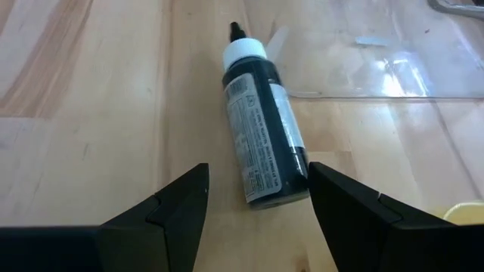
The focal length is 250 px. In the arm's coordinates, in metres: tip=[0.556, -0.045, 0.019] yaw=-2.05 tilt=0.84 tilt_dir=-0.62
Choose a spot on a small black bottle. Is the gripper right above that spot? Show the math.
Small black bottle: pixel (265, 147)
Where the gripper would land: (265, 176)
Gap right in the image ≈ -0.001 m
Gap up in the image ≈ 0.012 m
Image right, in the arm's axes = (cos(yaw), sin(yaw)) = (cos(-2.05), sin(-2.05)) = (-0.461, -0.887)
Image up, in the arm's axes = (-sin(yaw), cos(yaw)) = (0.887, -0.461)
Move = gap right · image right + gap up · image up = -0.001 · (-0.461, -0.887) + 0.012 · (0.887, -0.461) = (0.011, -0.005) m
Goal = tip + move = (0.556, -0.045) + (0.011, -0.005) = (0.567, -0.050) m
Length of the move = √(0.011² + (-0.005)²) = 0.012 m
Lined up (within 0.02 m)? 0.012 < 0.02, so yes
